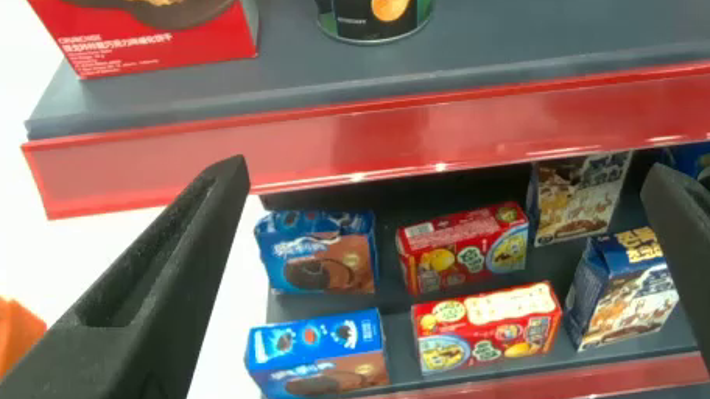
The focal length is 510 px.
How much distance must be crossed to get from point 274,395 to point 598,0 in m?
0.471

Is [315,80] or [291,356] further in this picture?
[291,356]

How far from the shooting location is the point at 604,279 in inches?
17.72

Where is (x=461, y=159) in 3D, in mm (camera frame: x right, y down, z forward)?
(54, -20, 252)

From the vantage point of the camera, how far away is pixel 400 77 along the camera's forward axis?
0.247m

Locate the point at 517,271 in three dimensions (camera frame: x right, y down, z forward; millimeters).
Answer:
(207, 93, 630)

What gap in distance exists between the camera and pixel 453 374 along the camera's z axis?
1.797 ft

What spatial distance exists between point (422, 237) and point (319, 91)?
1.186 ft

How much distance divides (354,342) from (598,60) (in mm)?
353

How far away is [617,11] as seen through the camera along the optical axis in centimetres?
26.8

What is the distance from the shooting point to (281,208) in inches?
25.49

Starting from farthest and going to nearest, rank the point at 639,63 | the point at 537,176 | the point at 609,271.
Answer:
the point at 537,176 → the point at 609,271 → the point at 639,63

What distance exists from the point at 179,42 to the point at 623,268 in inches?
15.85

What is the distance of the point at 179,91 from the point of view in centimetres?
25.9

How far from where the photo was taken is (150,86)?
0.264 metres

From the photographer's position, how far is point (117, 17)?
0.250 meters

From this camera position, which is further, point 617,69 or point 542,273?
point 542,273

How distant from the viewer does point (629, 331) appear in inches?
20.93

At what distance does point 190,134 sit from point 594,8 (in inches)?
8.78

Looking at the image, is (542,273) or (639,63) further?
(542,273)

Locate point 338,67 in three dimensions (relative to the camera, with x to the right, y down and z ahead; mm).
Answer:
(-8, -66, 259)

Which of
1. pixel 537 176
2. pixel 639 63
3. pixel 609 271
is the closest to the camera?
pixel 639 63
